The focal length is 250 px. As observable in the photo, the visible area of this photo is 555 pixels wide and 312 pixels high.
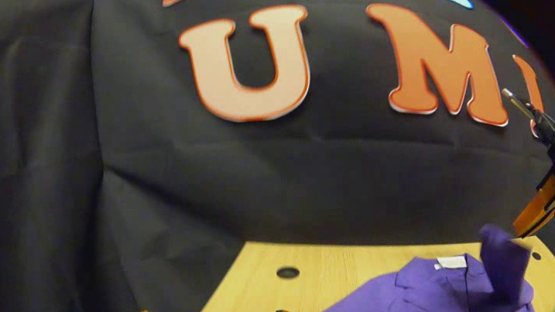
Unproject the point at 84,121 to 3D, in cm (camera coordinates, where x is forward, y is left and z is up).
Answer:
(61.5, 59.1, 16.3)

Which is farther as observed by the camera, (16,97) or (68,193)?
(68,193)

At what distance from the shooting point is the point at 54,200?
467 mm

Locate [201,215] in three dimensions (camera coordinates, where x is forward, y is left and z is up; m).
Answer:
(0.698, 0.226, -0.202)

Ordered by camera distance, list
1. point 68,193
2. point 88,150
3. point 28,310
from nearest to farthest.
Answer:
1. point 28,310
2. point 68,193
3. point 88,150

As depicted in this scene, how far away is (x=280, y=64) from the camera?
576 mm

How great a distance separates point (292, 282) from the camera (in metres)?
0.502

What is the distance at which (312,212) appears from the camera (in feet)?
2.124

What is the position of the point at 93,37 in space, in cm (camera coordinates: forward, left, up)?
(61.4, 58.2, 53.9)

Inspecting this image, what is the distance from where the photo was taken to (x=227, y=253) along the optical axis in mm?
713

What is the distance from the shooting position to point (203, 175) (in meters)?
0.657

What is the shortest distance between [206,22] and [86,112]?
49.6cm

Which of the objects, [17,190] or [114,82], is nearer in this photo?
[17,190]

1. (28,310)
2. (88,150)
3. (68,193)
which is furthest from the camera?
(88,150)

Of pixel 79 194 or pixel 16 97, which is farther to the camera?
pixel 79 194

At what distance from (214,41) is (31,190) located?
666 mm

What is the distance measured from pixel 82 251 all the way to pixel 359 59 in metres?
0.971

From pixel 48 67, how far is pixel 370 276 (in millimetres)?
1114

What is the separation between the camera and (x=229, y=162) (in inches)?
25.48

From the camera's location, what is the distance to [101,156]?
0.677m

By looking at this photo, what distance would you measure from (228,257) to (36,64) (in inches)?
36.87

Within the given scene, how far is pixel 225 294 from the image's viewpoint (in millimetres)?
451

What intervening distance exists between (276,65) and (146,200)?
599 millimetres
